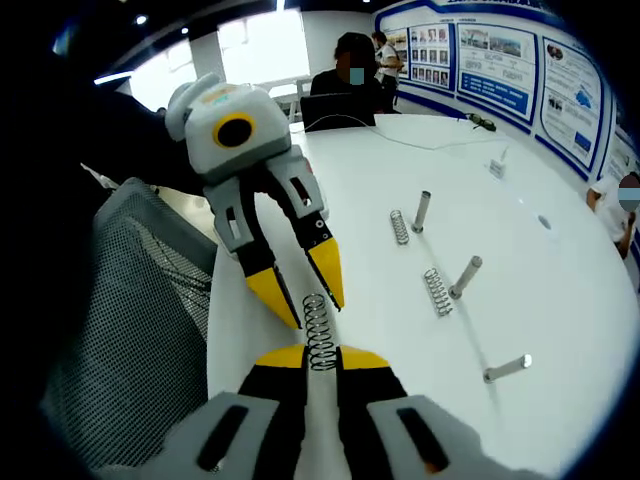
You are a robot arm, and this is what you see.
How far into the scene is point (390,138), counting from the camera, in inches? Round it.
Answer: Approx. 20 inches.
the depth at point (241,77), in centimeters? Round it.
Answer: Approx. 306 centimeters.
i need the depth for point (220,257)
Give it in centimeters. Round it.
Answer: Approx. 26 centimeters.
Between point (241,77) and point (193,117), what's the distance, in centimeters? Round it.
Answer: Approx. 482 centimeters.
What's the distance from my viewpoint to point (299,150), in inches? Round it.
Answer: Approx. 6 inches.
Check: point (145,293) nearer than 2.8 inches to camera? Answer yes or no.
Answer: No.
